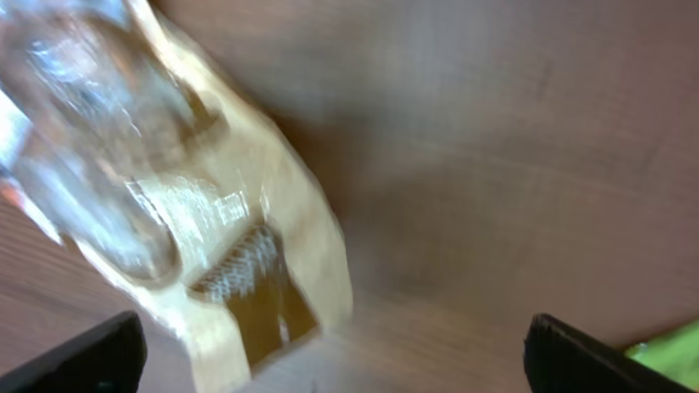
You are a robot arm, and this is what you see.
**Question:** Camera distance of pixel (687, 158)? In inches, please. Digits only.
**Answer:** 7.9

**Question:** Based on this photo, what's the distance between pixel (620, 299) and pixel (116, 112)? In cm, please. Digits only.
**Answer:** 27.4

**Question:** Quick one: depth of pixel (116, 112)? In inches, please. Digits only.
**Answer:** 6.4

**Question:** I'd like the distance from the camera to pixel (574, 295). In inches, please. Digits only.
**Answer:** 8.8

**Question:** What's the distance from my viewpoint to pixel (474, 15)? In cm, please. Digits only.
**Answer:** 18.1

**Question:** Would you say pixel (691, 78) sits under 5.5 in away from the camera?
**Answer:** Nope.

